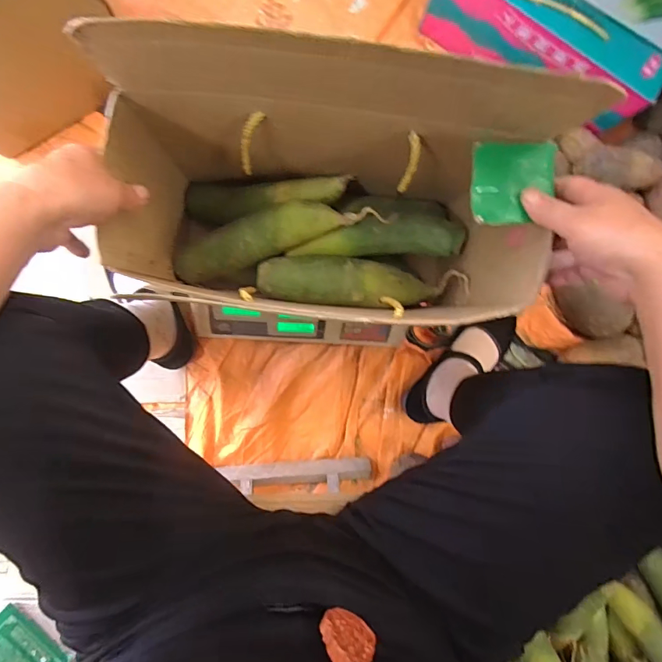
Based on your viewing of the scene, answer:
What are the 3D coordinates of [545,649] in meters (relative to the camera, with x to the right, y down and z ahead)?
(0.329, 0.492, 0.679)

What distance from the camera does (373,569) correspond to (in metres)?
0.358

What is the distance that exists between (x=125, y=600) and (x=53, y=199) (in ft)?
1.058

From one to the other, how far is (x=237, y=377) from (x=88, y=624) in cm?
38.6

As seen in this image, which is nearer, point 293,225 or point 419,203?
point 293,225

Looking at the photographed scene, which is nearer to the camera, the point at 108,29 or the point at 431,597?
the point at 108,29

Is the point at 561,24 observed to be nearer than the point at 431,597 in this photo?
No

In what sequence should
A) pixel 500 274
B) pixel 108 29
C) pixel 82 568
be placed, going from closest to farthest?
pixel 108 29
pixel 82 568
pixel 500 274

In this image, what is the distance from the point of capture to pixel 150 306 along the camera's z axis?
0.550 m

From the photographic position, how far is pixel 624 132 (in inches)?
29.93

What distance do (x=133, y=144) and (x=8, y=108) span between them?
33.3 centimetres

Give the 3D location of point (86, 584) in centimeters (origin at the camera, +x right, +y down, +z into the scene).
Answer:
(-20.4, 21.0, 34.8)

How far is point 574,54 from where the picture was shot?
2.011ft

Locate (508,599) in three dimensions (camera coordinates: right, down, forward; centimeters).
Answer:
(14.1, 21.5, 35.2)

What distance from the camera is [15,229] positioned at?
24.9 centimetres

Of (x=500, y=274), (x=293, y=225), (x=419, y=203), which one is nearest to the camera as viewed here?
(x=500, y=274)

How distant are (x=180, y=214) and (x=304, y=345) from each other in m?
0.279

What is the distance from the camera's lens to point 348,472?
0.710 meters

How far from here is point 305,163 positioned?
1.533 feet

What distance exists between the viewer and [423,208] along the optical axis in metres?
0.568

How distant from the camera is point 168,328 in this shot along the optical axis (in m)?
0.588

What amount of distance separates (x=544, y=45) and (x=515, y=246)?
0.403 m

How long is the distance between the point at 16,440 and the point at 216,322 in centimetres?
37.1
